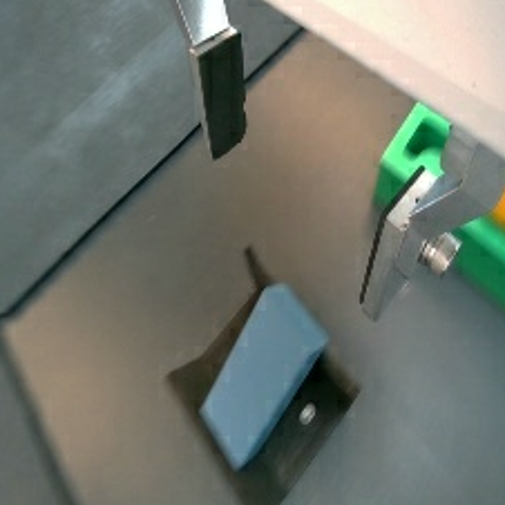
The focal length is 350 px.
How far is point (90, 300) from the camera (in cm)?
36.2
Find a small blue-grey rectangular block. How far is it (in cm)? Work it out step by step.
Position in the image: (280, 340)
Opposite edges: (228, 357), (290, 397)
Span in pixels = sqrt((290 - 228)^2 + (397 - 357)^2) = 74 px
True span ≈ 5.4 cm
Depth = focal length * true span / span in pixels = 350 * 5.4 / 74 = 25.5 cm
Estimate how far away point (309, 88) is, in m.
0.420
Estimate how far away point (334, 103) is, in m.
0.411
